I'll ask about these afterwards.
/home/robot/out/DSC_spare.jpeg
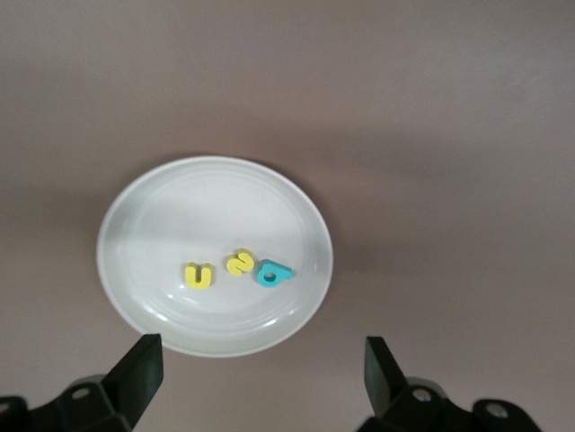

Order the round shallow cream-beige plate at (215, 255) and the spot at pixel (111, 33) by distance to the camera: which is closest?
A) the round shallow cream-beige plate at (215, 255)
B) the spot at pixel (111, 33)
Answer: B
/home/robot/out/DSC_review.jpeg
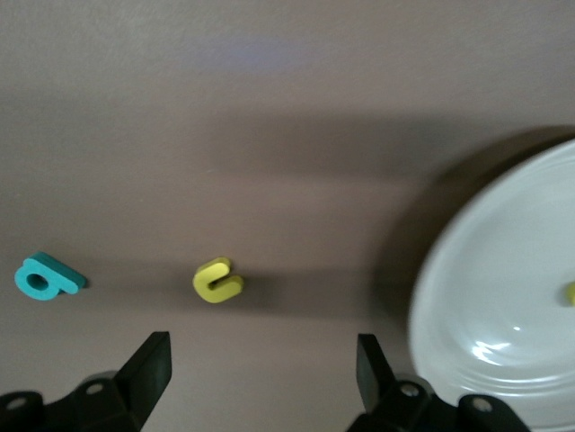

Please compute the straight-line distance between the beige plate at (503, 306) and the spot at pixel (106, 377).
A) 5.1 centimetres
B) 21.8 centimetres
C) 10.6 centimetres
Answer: B
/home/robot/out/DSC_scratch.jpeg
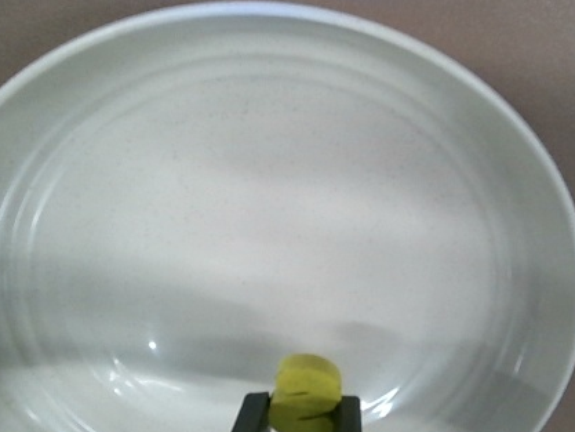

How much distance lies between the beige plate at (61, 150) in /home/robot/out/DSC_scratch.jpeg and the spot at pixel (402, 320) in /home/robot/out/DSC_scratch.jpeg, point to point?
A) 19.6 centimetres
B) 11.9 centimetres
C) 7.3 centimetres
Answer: B
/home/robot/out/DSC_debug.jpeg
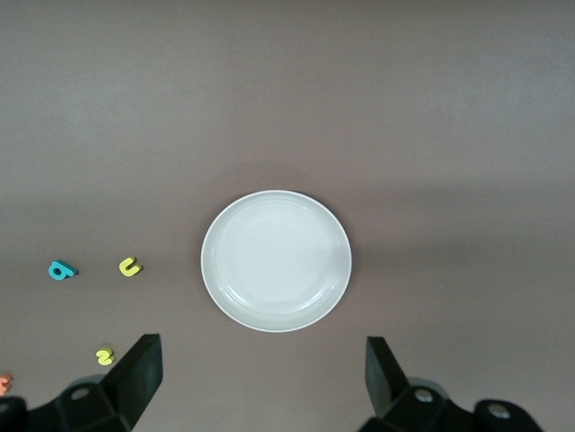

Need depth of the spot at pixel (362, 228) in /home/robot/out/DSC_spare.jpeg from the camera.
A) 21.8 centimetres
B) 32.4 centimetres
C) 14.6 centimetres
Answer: B
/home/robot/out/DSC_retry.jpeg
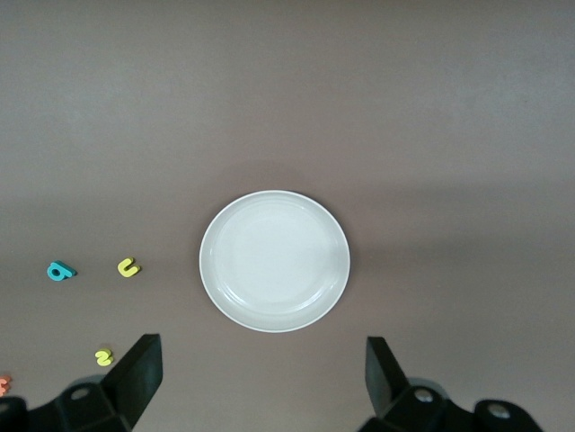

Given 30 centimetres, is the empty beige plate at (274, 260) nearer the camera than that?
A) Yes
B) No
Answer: B
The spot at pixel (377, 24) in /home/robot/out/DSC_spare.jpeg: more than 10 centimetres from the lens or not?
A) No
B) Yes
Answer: B
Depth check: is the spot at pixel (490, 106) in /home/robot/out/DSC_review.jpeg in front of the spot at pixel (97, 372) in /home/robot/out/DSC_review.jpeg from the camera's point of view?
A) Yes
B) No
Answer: A
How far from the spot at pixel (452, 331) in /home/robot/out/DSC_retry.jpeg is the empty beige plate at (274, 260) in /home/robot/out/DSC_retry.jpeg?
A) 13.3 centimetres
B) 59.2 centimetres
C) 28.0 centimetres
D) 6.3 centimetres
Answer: C
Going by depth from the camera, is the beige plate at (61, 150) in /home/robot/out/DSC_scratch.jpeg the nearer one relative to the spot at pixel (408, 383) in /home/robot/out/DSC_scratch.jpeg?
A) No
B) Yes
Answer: B
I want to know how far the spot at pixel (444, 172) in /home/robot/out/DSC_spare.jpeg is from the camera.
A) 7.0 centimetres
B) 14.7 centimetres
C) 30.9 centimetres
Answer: C
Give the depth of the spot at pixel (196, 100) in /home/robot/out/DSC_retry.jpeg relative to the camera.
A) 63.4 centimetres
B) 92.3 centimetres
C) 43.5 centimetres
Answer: C
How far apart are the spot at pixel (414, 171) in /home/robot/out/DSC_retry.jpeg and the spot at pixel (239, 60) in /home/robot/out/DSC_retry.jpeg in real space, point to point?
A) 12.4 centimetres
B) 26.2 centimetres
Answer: B
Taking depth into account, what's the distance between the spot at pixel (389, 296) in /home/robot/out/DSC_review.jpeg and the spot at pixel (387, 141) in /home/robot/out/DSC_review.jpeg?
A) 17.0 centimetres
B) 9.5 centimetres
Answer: B
